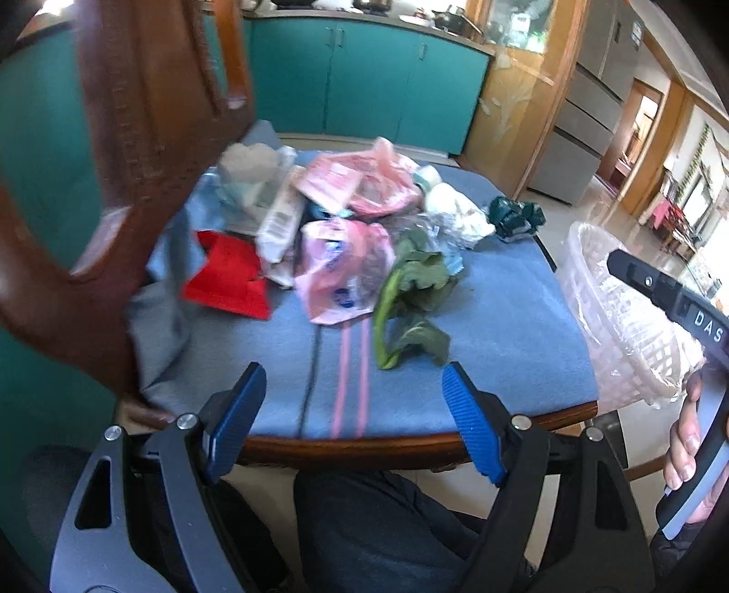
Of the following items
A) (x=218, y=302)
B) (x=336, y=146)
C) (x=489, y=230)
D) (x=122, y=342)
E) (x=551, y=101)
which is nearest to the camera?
(x=122, y=342)

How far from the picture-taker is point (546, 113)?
739mm

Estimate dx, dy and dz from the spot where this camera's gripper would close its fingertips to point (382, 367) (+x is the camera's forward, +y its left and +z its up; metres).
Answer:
(0.055, -0.020, -0.016)

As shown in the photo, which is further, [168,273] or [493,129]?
[493,129]

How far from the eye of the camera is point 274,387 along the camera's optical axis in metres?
0.167

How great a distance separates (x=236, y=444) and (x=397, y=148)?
170.4 cm

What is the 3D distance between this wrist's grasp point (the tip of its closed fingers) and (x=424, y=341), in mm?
65

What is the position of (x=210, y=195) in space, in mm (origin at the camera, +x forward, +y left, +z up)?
(281, 165, 114)

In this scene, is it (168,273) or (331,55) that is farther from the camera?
(331,55)

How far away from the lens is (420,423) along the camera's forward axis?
0.158 m

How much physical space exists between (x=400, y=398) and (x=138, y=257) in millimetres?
193

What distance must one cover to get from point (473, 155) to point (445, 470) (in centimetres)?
156.5

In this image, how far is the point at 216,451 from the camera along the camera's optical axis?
0.062 meters

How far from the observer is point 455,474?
1.560ft

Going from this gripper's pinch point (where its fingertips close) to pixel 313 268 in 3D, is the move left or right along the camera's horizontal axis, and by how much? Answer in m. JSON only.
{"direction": "left", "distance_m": 0.026}

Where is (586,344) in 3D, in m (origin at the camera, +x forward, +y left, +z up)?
(0.210, -0.241, -0.053)

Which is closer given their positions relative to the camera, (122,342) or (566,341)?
(122,342)

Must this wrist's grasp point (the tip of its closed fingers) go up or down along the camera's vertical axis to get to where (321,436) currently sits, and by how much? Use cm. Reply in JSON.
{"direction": "down", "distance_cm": 4.9}

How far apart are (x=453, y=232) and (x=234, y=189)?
8.39 inches

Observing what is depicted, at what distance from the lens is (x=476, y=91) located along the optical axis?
117.2 cm

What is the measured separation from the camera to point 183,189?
0.621ft

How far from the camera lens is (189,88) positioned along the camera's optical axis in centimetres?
17.1

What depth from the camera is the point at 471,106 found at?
1250 millimetres

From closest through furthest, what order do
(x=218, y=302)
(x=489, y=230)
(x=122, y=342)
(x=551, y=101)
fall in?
(x=122, y=342) → (x=218, y=302) → (x=489, y=230) → (x=551, y=101)

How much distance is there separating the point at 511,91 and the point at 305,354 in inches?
59.44

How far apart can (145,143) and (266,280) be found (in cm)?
14.2

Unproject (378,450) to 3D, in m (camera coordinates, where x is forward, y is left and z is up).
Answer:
(0.156, -0.016, -0.099)
